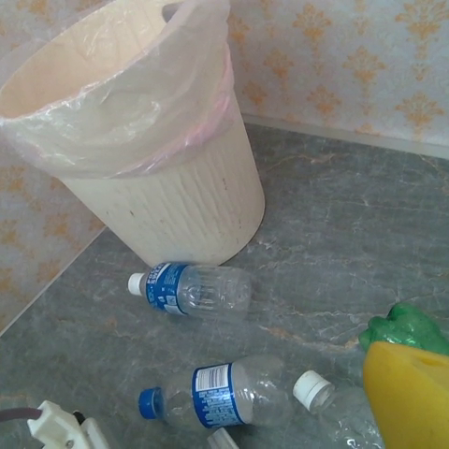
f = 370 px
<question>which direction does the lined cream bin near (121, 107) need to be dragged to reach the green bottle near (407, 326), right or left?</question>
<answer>right</answer>
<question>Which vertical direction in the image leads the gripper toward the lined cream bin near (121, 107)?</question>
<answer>up</answer>
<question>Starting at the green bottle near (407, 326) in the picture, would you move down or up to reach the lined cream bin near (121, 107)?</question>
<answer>up</answer>
